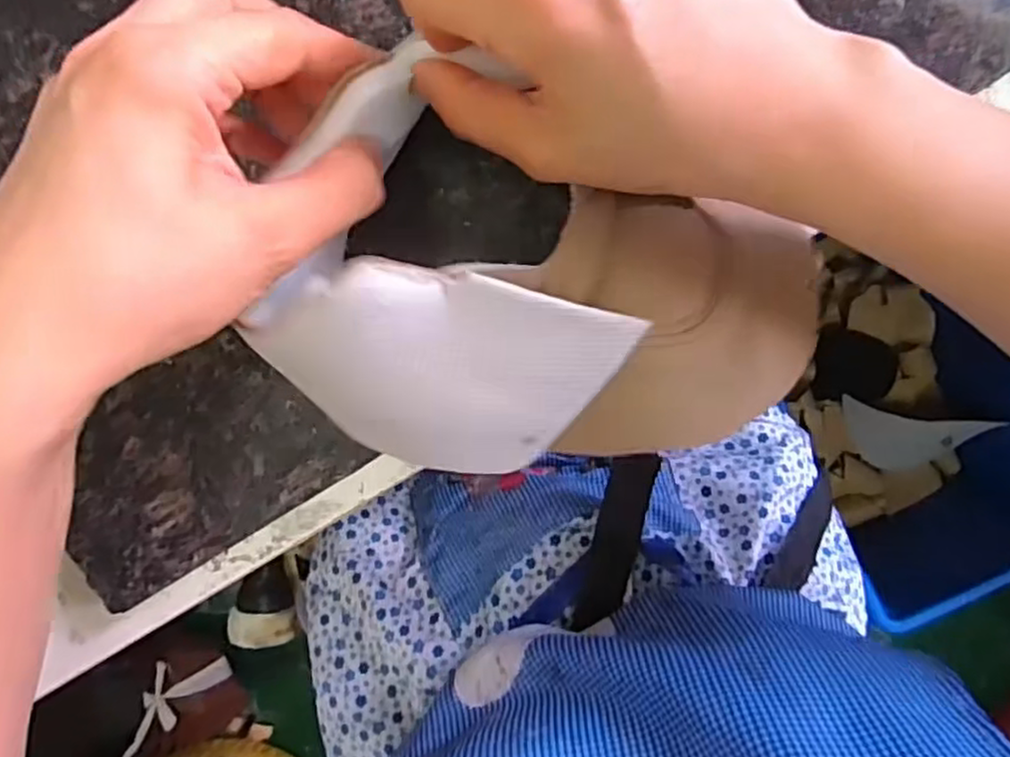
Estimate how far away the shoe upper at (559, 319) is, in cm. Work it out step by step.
Endpoints: (280, 161), (771, 407)
Actual span ≈ 18.6 cm
Apparent span = √((771 - 280)² + (407 - 161)²) = 549 px
Focal length ≈ 720 px
Distance = focal length × actual span / apparent span = 720 × 18.6 / 549 = 24.4 cm
